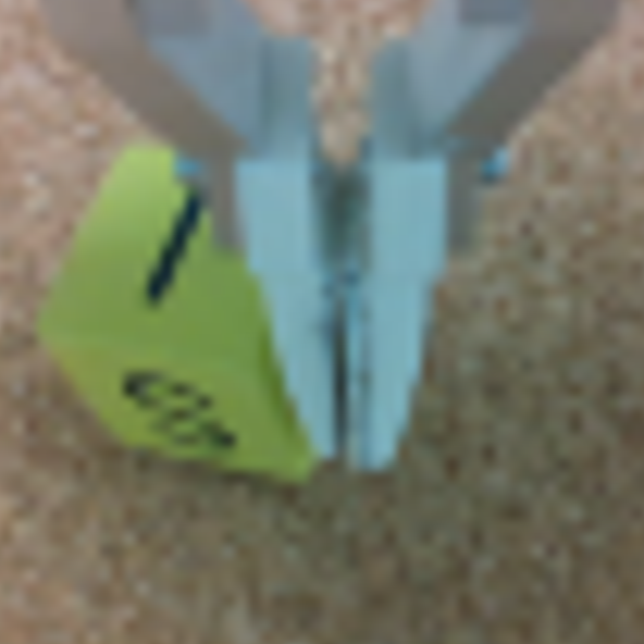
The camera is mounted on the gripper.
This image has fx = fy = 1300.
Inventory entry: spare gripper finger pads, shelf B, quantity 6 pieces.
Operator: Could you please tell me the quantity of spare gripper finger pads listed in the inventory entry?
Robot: The inventory entry lists 6 pieces.
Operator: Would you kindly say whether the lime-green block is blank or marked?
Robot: Marked with black.
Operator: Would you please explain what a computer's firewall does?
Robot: A firewall monitors network traffic and blocks connections that its rules do not allow.
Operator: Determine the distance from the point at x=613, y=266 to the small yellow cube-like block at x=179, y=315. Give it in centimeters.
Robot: around 7.6 centimeters
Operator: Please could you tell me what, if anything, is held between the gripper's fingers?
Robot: Nothing is held between the gripper's fingers.
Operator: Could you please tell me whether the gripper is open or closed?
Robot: Closed, or very nearly so.
